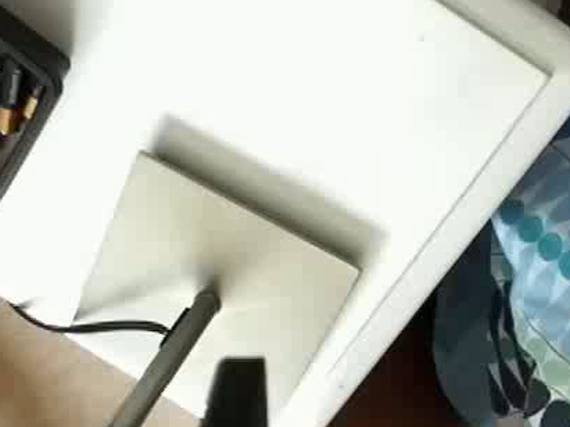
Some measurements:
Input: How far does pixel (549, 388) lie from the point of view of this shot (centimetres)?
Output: 61cm
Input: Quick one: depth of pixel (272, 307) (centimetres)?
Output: 64cm
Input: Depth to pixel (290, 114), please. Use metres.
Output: 0.59m
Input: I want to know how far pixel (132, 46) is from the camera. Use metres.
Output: 0.60m
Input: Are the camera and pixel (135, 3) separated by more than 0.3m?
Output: yes
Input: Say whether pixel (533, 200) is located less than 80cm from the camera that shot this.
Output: yes
